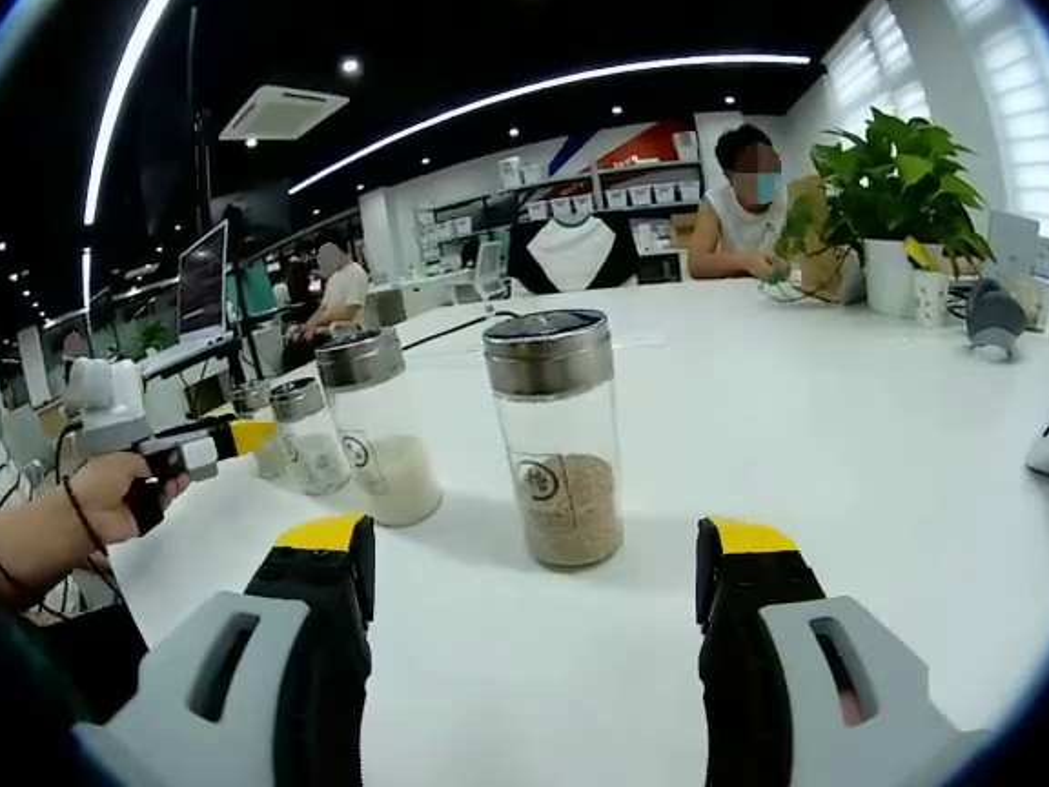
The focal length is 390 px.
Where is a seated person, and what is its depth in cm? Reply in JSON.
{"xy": [740, 204], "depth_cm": 95.8}
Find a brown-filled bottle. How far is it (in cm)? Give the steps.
Pixel: (556, 438)
Endpoints: (505, 446), (616, 432)
Size in the image = √((616 - 505)² + (446 - 432)²) = 112 px
Physical size ≈ 4.8 cm
Depth = focal length · physical size / size in the image = 390 · 4.8 / 112 = 16.7 cm
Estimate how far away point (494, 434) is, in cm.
33.9
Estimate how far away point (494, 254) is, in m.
3.465
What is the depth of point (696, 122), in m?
3.991
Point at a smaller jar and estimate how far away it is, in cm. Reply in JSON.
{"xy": [301, 434], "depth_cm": 24.8}
